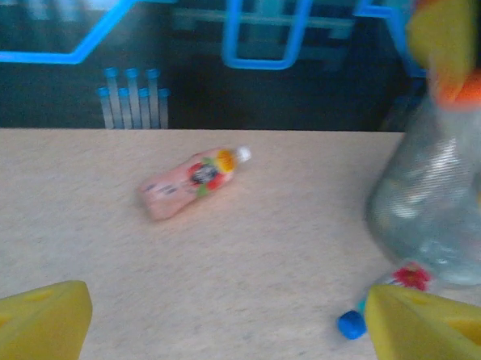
Which of the blue cap at pixel (352, 324) or the pink bottle at pixel (191, 179) has the larger y coordinate if y increases downward in the image?
A) the pink bottle
B) the blue cap
B

Turn this picture through a full turn: is the blue cap at pixel (352, 324) then on the left or right of it?
A) right
B) left
A

Drag the blue cap at pixel (352, 324) horizontally toward the nearest side edge of the frame. Which of its sides is at the back, right or left?
A) right
B) left
B

